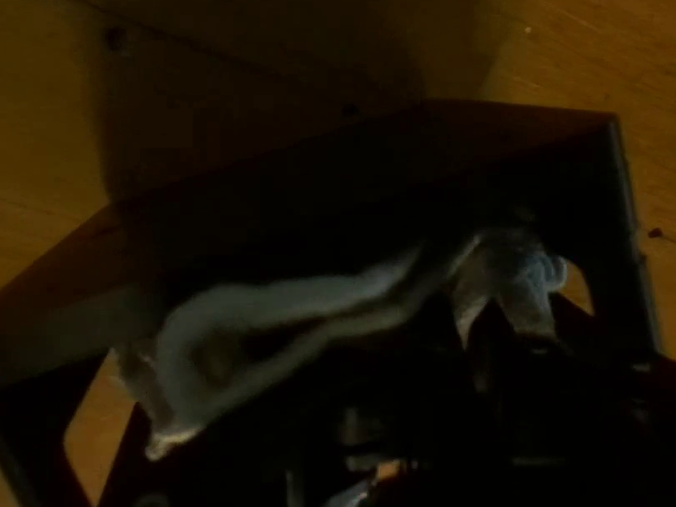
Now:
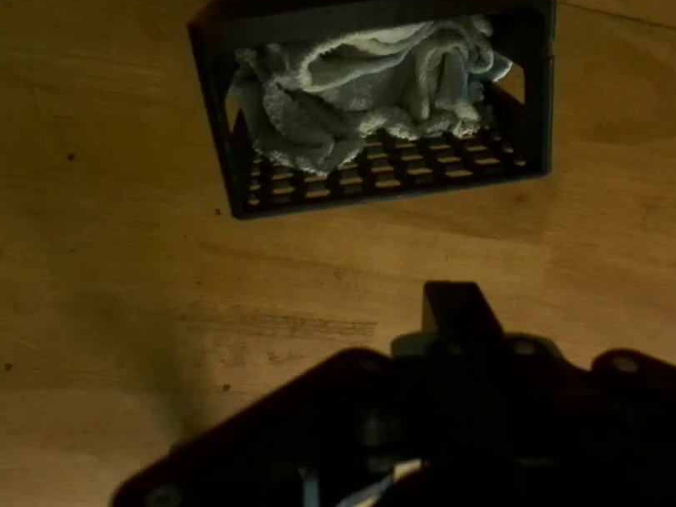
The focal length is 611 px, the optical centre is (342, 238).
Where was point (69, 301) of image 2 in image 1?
out of view
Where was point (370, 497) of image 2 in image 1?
on the gripper
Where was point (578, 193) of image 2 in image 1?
hidden
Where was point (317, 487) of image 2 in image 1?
on the gripper
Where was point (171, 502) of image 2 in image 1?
on the gripper
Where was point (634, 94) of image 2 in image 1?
out of view
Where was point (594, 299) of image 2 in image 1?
out of view
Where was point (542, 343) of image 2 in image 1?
on the gripper
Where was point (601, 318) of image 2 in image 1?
out of view
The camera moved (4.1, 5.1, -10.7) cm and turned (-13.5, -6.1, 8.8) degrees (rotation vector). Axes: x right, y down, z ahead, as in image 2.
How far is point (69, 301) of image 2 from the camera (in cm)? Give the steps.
In image 1: out of view, so can't triangulate
Depth by eye ≈ 41.8 cm
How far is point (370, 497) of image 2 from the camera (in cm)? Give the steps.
In image 1: it moves with the camera, so can't triangulate
Depth by eye ≈ 11.8 cm
